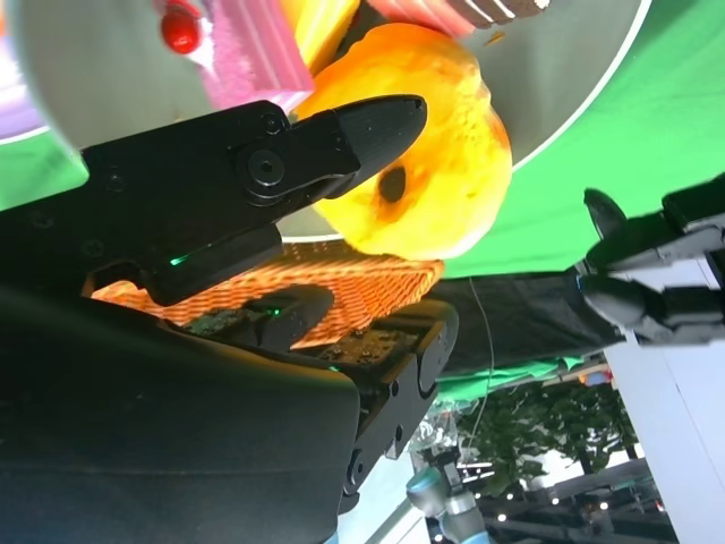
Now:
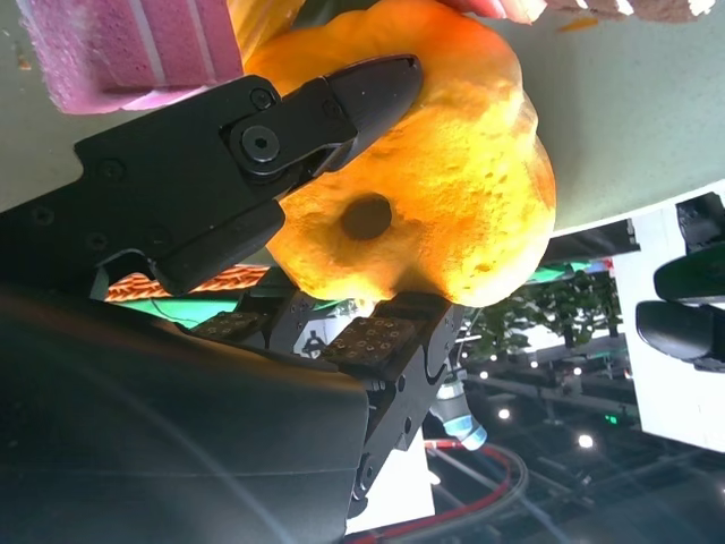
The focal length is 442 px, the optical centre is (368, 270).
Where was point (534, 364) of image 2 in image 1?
[555, 501]
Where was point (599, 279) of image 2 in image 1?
[604, 395]
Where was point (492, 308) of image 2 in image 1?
[497, 432]
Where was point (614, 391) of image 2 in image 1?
[649, 526]
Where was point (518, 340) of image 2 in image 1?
[531, 467]
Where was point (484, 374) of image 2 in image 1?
[502, 517]
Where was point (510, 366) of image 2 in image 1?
[529, 505]
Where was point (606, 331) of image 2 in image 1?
[624, 453]
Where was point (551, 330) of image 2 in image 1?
[564, 454]
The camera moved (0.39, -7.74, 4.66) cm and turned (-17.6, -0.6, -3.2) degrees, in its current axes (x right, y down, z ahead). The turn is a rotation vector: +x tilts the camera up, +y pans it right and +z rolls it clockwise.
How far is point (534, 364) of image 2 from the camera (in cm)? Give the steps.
Same point in image 1: (555, 501)
Lens distortion: small
Corrected for the turn = (555, 501) rotated by (17.6, 0.6, 3.2) degrees = (533, 357)
Disparity in y = 357 − 364 = -7 px, too small to triangulate
Depth by eye ≈ 619.3 cm
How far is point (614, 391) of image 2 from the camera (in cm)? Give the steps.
Same point in image 1: (649, 526)
Lens distortion: small
Corrected for the turn = (649, 526) rotated by (17.6, 0.6, 3.2) degrees = (612, 382)
Disparity in y = 382 − 391 = -9 px, too small to triangulate
Depth by eye ≈ 577.1 cm
